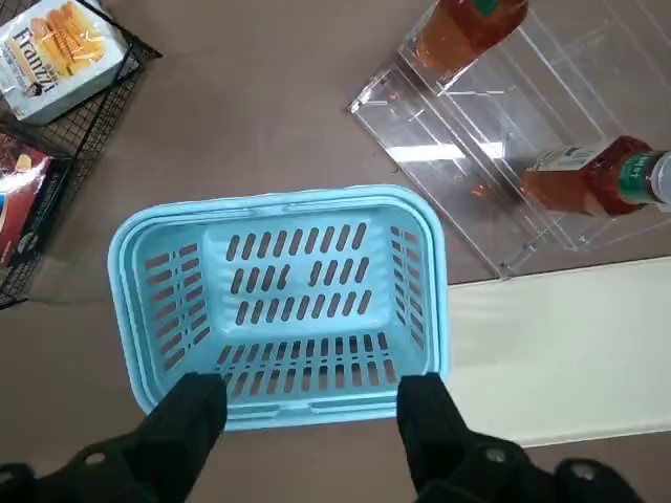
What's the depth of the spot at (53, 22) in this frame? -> approx. 0.466 metres
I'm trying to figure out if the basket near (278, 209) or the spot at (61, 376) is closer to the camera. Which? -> the basket near (278, 209)
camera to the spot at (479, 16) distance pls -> approx. 0.305 metres
